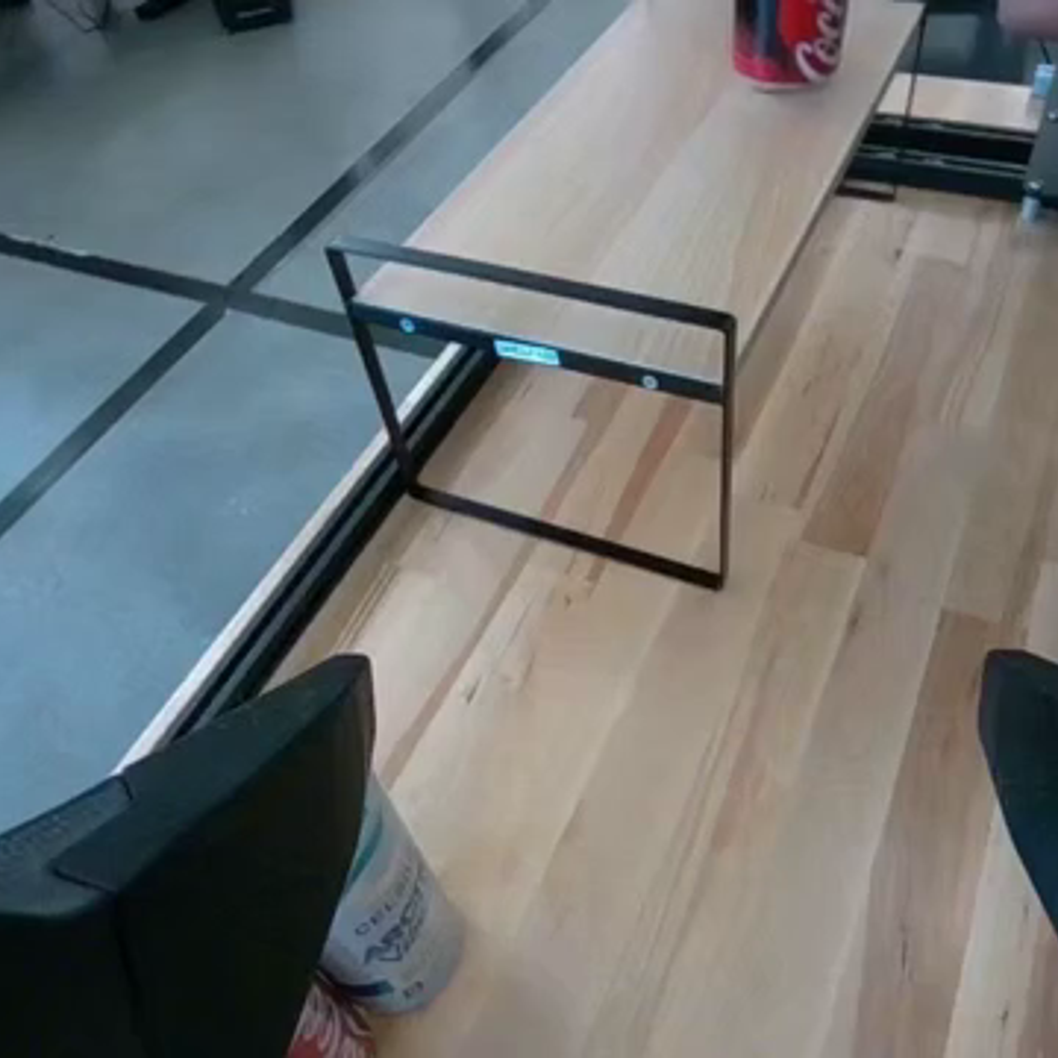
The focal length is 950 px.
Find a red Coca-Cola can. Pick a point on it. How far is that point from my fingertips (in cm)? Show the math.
Where the fingertips would meet: pixel (683, 703), depth: about 11.0 cm
Red Coca-Cola can: pixel (794, 60), depth: about 54.8 cm
Forward = object depth - fingertip depth = 54.8 - 11.0 = 43.8 cm
Right of the fingertips: about 10.6 cm
Down from the fingertips: about -29.6 cm
Total distance = sqrt(forward^2 + right^2 + down^2) = sqrt(43.8^2 + 10.6^2 + (-29.6)^2) = 53.9 cm
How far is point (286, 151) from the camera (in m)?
2.597
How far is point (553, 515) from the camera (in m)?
0.564
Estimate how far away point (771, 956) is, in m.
0.398
